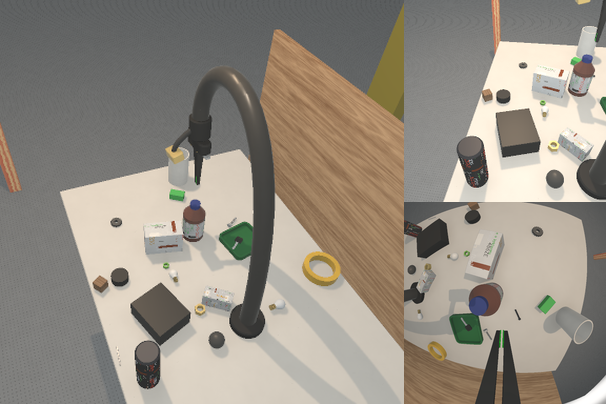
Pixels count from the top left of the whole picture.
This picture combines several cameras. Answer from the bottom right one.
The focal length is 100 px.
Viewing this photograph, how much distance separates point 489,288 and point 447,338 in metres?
0.31

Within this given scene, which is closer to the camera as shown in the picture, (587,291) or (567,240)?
(567,240)

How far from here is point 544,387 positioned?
0.31 m

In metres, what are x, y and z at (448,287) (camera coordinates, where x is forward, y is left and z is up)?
(0.277, 0.185, 0.051)

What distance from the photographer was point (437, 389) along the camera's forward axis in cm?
22.3

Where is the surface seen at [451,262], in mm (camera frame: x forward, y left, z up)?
(257, 169, 129)

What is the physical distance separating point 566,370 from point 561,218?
6.908 ft

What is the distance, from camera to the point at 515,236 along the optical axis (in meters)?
0.23

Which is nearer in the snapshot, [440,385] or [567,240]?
[567,240]

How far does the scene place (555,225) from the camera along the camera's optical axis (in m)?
0.21

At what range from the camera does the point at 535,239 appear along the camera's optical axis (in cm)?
23.3

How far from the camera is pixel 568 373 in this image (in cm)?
128.7

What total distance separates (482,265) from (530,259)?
0.14 meters

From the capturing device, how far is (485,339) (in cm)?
31.7

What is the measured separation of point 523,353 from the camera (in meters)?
0.33

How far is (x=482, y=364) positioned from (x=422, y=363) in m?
0.37

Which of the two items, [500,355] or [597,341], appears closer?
[500,355]

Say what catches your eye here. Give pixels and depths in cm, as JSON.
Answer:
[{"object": "mug", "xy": [573, 323], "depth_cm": 19.2}, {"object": "block", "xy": [546, 304], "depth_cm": 25.3}, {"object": "box", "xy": [485, 254], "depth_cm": 17.9}, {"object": "bottle", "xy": [482, 302], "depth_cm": 14.5}, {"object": "tray", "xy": [463, 332], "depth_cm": 31.1}, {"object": "bolt", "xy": [517, 315], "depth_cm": 28.3}]
